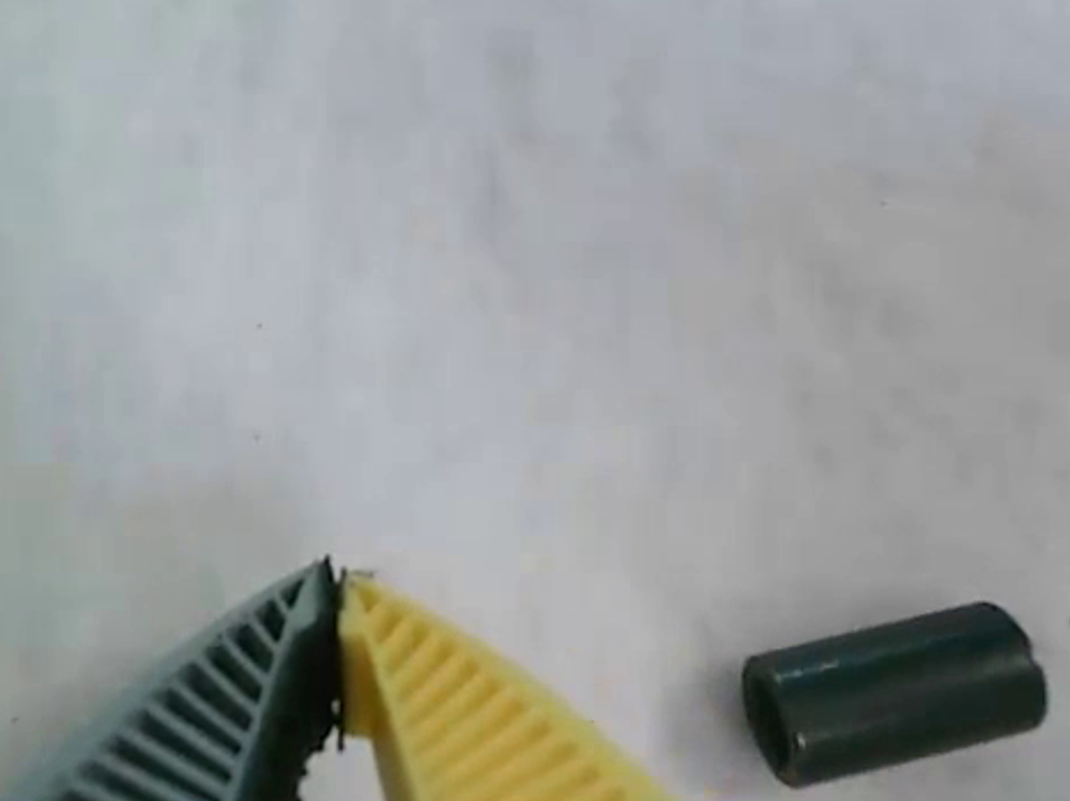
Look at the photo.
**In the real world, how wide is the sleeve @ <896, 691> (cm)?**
1.7 centimetres

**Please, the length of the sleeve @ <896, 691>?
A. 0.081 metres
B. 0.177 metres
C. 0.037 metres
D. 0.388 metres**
C.

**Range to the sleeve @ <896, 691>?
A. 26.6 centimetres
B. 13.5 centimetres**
B.

